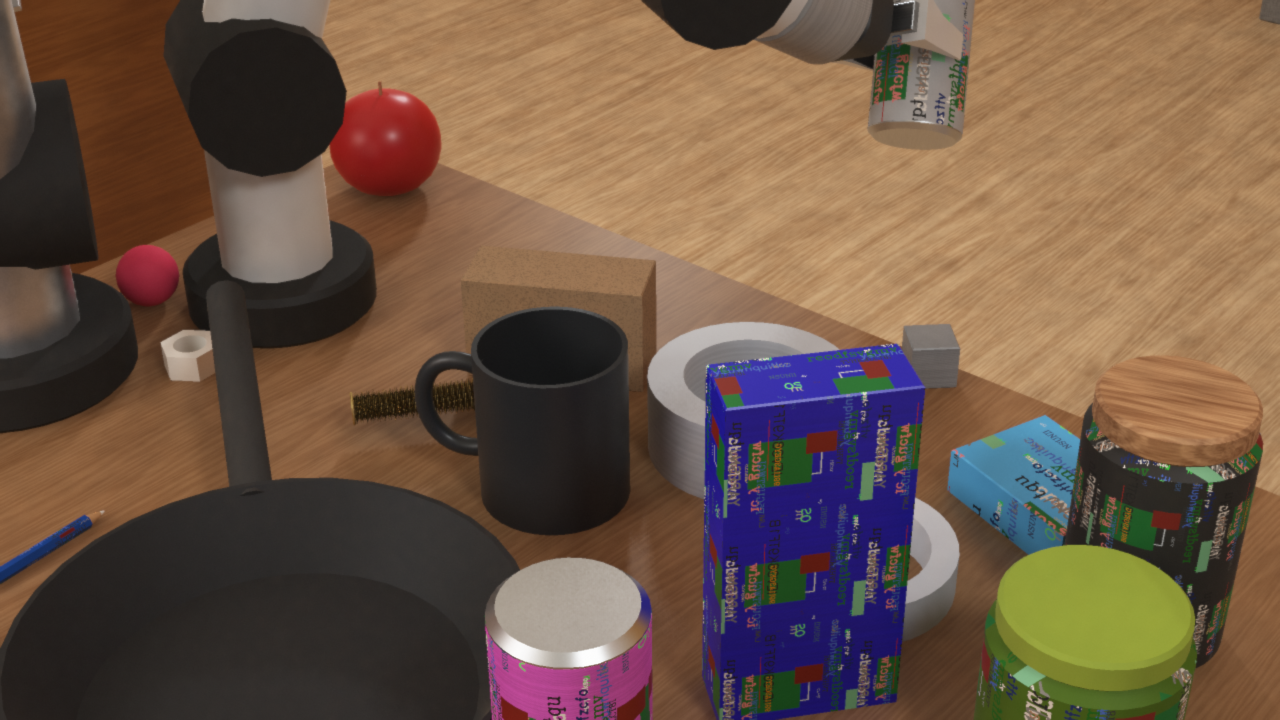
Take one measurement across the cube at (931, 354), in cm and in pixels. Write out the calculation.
Actual span ≈ 3.8 cm
Opposite edges: (931, 325), (931, 388)
Span in pixels = 388 − 325 = 63 px
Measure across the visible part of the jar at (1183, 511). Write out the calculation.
Actual span ≈ 7.7 cm
Opposite edges: (1073, 487), (1246, 525)
Span in pixels = √((1246 − 1073)² + (525 − 487)²) = 177 px
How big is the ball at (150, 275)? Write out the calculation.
Actual span ≈ 3.8 cm
Opposite edges: (116, 275), (178, 275)
Span in pixels = 178 − 116 = 62 px
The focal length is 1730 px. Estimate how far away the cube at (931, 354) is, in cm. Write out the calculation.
Distance from the camera = focal length × actual span ÷ span in pixels = 1730 × 3.8 ÷ 63 = 104.3 cm
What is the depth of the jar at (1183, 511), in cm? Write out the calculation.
Distance from the camera = focal length × actual span ÷ span in pixels = 1730 × 7.7 ÷ 177 = 75.3 cm
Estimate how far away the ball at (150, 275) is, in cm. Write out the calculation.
Distance from the camera = focal length × actual span ÷ span in pixels = 1730 × 3.8 ÷ 62 = 106.0 cm
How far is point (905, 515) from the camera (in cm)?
75.0
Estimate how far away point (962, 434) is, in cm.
99.7
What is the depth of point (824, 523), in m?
0.744
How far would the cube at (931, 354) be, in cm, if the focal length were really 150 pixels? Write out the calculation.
Distance from the camera = focal length × actual span ÷ span in pixels = 150 × 3.8 ÷ 63 = 9.0 cm
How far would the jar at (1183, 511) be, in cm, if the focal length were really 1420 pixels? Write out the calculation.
Distance from the camera = focal length × actual span ÷ span in pixels = 1420 × 7.7 ÷ 177 = 61.8 cm
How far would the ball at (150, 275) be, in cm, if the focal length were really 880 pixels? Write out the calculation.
Distance from the camera = focal length × actual span ÷ span in pixels = 880 × 3.8 ÷ 62 = 53.9 cm
